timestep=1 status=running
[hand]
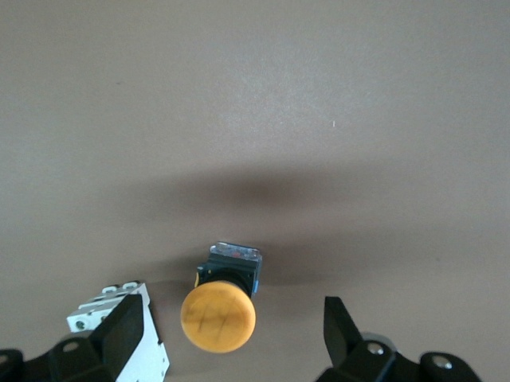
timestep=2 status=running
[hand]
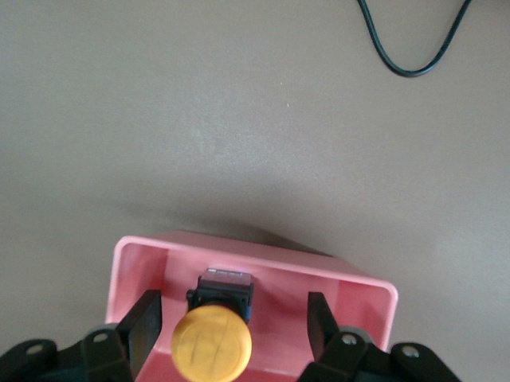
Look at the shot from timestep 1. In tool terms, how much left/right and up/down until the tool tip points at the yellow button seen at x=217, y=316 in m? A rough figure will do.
Left by 0.01m and down by 0.00m
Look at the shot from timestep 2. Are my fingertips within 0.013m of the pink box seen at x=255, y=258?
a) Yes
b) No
b)
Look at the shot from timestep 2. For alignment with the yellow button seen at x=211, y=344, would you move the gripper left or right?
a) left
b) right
a)
